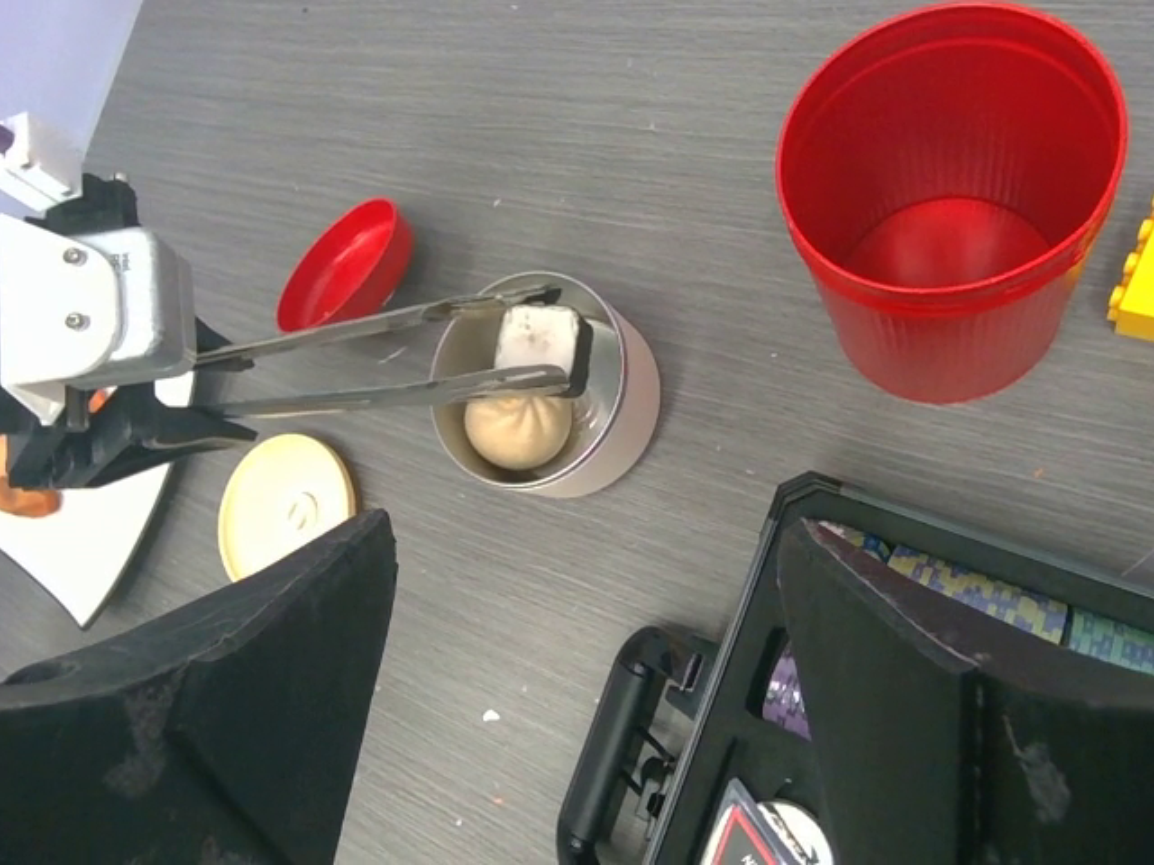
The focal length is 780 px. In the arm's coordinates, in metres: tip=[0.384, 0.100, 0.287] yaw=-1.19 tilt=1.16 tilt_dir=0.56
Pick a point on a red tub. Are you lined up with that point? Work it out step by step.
Red tub: pixel (956, 127)
Going straight down, the gripper lands at: (800, 602)
Offset right in the image: about 0.091 m
Offset up in the image: about 0.188 m
Image right, in the arm's axes = (cos(yaw), sin(yaw)) = (cos(-1.19), sin(-1.19)) = (0.372, -0.928)
Image up, in the arm's axes = (-sin(yaw), cos(yaw)) = (0.928, 0.372)
Move = offset right * image right + offset up * image up = 0.091 * (0.372, -0.928) + 0.188 * (0.928, 0.372) = (0.208, -0.015) m
Target = tip + move = (0.384, 0.100) + (0.208, -0.015) = (0.592, 0.085) m
Length of the move = sqrt(0.208^2 + (-0.015)^2) = 0.209 m
Lined up (within 0.02 m)? 0.209 >= 0.02, so no
